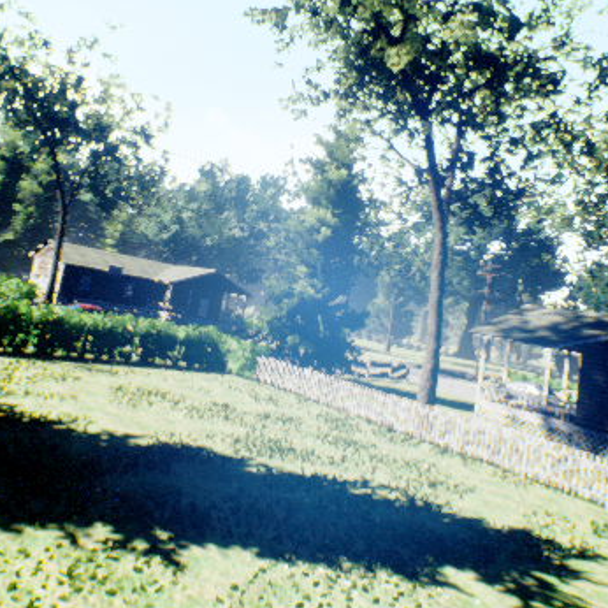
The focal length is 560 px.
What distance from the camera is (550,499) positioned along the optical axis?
17106 mm

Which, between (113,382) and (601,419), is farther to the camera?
(601,419)

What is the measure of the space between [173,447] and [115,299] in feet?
165

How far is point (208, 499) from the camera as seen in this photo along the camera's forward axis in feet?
38.6

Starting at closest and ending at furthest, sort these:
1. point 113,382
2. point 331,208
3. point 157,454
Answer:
1. point 157,454
2. point 113,382
3. point 331,208

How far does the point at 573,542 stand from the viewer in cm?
1370

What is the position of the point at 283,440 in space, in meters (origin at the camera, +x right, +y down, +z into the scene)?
(-0.66, 4.09, 18.07)

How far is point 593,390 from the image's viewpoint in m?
26.6

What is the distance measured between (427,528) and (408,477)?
3394 millimetres

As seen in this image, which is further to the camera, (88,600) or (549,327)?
(549,327)

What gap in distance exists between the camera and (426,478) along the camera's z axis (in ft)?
54.2

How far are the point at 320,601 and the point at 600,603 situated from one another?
17.7 feet

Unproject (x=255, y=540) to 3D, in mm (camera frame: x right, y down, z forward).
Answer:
(-860, 4014, 10325)

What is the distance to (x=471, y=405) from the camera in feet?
123

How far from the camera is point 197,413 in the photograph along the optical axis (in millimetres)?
19399

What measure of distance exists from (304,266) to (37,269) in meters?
40.6

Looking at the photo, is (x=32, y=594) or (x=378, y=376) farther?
(x=378, y=376)

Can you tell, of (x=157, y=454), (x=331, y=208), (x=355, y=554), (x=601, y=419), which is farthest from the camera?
(x=331, y=208)

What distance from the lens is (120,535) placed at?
9.47 meters

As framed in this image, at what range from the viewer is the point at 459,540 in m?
12.3

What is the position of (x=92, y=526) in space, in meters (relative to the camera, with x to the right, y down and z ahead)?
(-3.46, 3.54, 9.58)

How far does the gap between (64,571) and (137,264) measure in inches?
2383

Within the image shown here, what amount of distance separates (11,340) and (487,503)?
19.8 m
